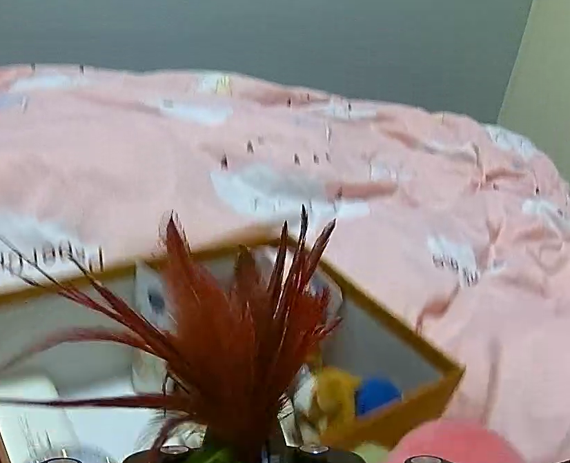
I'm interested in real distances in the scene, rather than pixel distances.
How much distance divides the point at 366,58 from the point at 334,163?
1.62 metres

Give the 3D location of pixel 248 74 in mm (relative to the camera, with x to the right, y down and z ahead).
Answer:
(-144, -672, 2122)

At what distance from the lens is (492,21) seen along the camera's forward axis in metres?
2.35

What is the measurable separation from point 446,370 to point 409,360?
34mm

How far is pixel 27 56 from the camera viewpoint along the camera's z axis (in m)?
1.76

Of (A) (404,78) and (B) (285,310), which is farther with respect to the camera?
(A) (404,78)

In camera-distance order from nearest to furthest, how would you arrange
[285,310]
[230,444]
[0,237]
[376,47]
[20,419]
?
[230,444], [285,310], [20,419], [0,237], [376,47]

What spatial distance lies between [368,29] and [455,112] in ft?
2.25

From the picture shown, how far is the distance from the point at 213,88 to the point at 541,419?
96.8 centimetres

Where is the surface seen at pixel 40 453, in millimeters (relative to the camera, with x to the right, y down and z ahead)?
(-166, 147, 298)

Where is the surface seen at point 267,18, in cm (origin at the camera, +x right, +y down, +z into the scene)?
(-6.0, -89.1, 202.7)

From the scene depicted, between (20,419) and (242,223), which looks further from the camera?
(242,223)

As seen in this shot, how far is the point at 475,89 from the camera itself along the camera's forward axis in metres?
2.53

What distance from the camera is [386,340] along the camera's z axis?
394mm

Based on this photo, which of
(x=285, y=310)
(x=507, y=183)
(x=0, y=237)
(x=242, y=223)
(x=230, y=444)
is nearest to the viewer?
(x=230, y=444)

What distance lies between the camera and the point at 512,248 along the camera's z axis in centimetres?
73.7

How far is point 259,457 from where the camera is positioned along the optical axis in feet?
0.35

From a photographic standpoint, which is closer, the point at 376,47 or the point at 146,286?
the point at 146,286

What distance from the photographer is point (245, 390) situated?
108 mm

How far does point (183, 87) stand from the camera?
1068mm

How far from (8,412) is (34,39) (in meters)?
1.83

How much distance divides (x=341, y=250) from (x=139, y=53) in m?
1.64

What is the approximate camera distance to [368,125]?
1.15m
